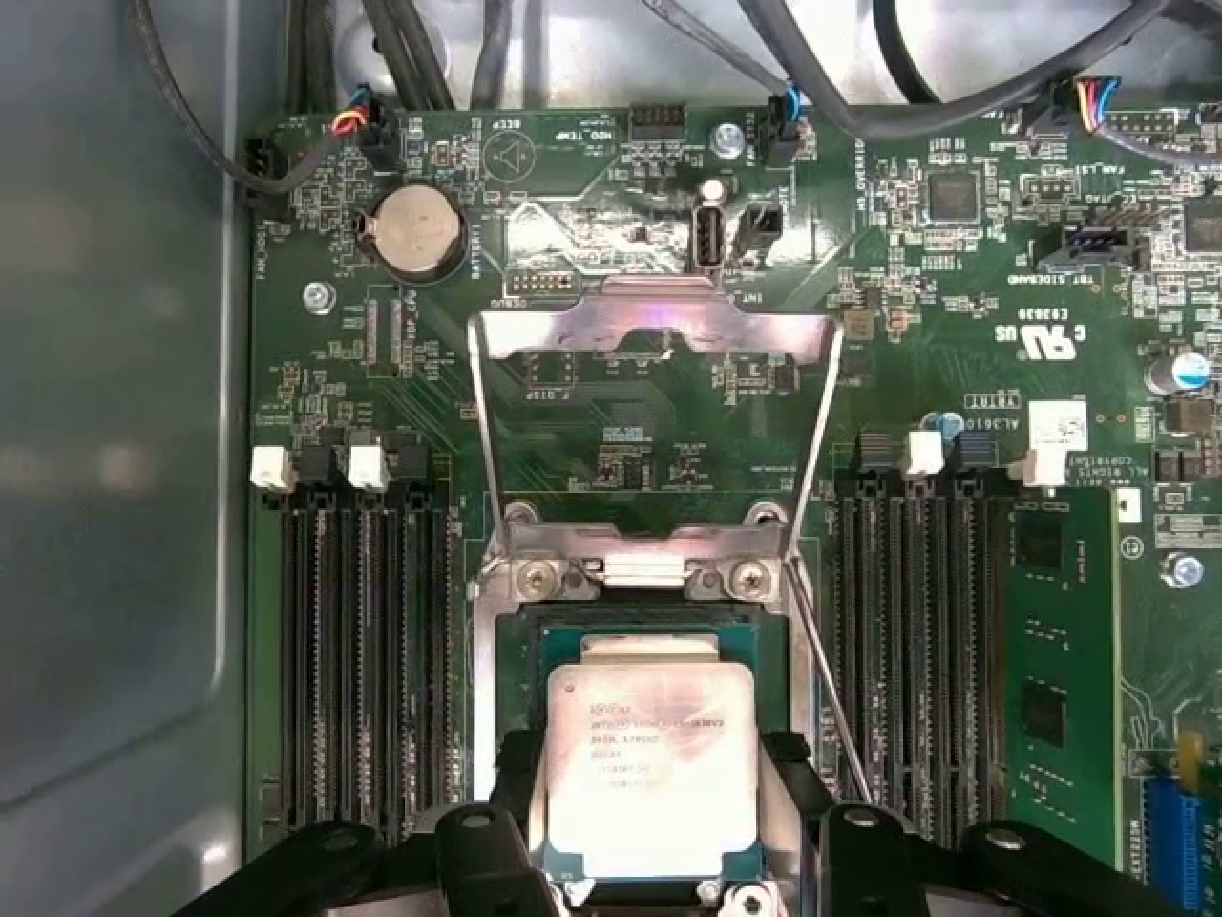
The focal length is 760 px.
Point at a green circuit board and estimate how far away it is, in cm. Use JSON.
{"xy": [927, 243], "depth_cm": 17.2}
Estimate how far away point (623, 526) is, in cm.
17.1
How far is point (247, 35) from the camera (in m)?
0.175
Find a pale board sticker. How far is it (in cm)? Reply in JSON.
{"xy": [1058, 425], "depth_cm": 17.0}
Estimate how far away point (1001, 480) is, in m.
0.161
